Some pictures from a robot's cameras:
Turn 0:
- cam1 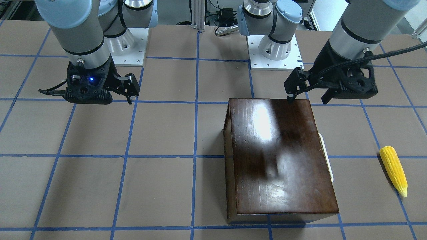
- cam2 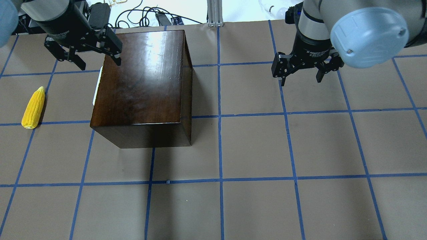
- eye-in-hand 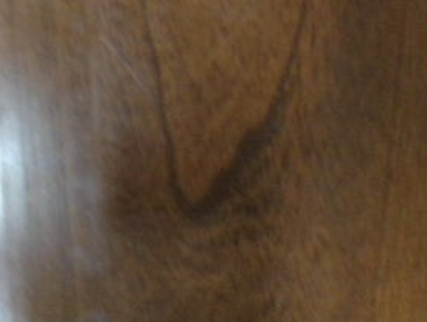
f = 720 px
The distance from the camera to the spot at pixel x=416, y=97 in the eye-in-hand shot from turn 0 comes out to 10.4 in.
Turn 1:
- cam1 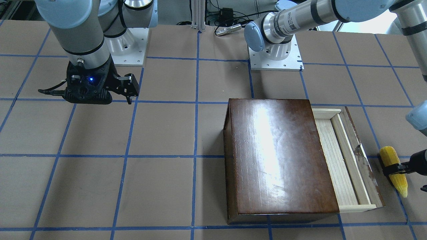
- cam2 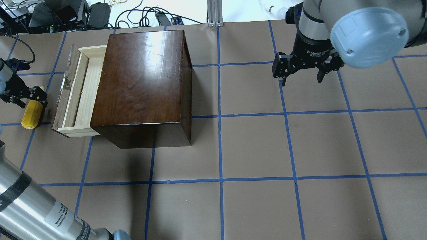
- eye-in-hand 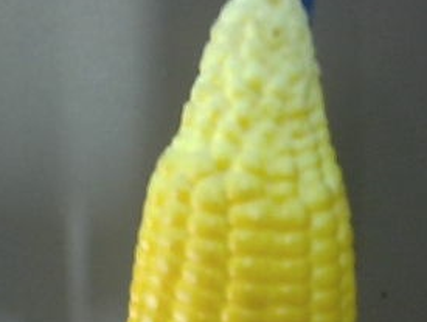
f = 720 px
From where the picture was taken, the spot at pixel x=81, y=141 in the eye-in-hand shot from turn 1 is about 6.3 in away.
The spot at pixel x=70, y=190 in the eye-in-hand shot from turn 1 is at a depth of 6.4 in.
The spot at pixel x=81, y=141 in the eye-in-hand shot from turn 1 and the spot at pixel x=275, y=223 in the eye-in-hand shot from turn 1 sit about 2.4 in from each other.
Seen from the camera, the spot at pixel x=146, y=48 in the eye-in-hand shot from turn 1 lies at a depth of 6.1 in.
